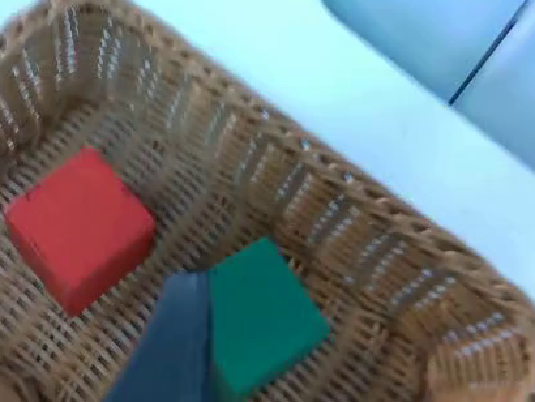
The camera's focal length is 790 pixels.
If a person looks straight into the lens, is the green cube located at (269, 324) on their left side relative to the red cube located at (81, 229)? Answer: Yes.
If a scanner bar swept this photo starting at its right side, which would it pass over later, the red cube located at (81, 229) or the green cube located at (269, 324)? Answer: The red cube.
